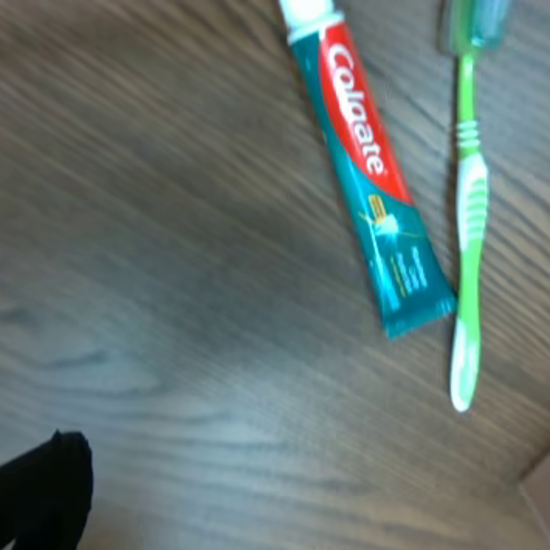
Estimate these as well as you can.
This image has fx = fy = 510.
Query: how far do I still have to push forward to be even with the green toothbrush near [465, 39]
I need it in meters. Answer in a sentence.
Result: Moving straight along its axis, the tool tip reaches the level of the green toothbrush near [465, 39] after 0.130 m.
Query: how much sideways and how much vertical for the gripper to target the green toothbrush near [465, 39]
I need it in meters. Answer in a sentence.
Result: To center the green toothbrush near [465, 39] on the tool axis, the gripper moves 0.047 m right and 0.071 m up.
